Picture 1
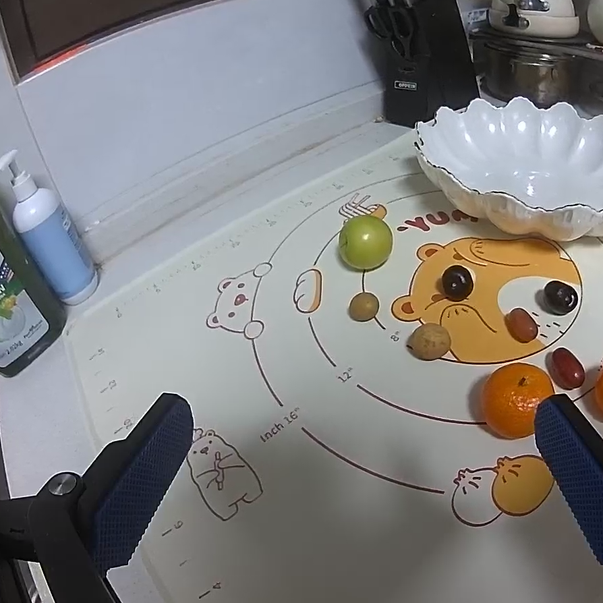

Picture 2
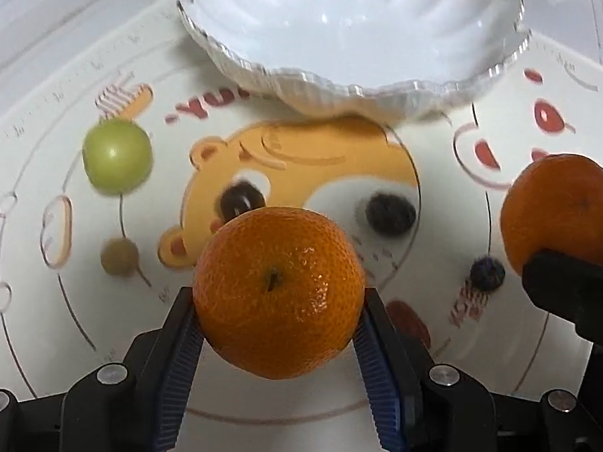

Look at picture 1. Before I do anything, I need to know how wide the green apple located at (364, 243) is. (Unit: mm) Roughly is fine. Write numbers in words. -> Fifty millimetres
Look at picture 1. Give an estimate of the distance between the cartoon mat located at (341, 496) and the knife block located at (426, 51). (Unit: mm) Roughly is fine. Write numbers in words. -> Five hundred sixty-nine millimetres
